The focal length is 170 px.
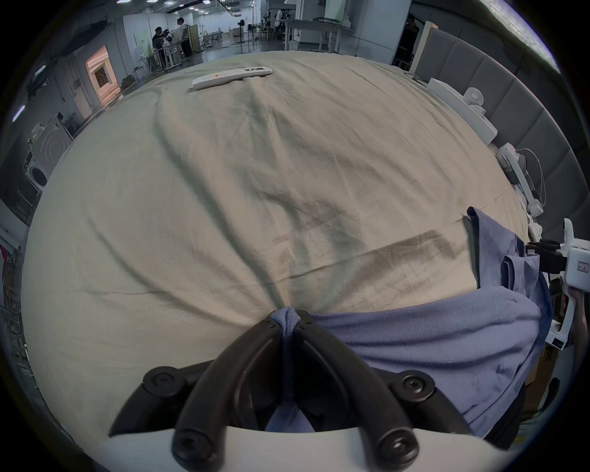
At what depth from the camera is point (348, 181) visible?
0.136m

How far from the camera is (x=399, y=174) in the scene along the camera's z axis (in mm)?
148

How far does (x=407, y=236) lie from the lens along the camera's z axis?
0.395ft

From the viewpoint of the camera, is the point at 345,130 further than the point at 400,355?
Yes

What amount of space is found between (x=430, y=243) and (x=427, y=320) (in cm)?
6.4

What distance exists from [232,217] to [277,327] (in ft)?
0.254

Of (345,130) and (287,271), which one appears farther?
(345,130)

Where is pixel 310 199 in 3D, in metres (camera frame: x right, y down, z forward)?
(0.011, -0.027, 0.126)

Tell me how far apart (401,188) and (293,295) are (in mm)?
135

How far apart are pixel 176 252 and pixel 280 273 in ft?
0.242

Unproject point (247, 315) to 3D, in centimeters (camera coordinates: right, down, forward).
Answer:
(-2.8, 4.5, 9.2)

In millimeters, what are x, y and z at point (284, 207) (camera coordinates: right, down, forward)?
(-8, -20, 121)

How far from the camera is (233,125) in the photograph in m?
0.160

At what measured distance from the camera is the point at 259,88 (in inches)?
8.21

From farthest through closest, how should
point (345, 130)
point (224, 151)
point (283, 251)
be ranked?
point (345, 130) → point (224, 151) → point (283, 251)

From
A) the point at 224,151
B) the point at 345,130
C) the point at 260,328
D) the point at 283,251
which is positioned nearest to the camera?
the point at 260,328

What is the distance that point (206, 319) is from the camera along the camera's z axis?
0.089 m

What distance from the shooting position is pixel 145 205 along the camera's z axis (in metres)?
0.116

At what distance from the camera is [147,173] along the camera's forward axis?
5.11 inches

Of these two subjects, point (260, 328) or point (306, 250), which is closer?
point (260, 328)

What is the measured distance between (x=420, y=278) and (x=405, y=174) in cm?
10.6

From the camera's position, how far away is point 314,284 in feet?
0.335

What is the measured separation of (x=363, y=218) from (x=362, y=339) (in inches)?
3.31
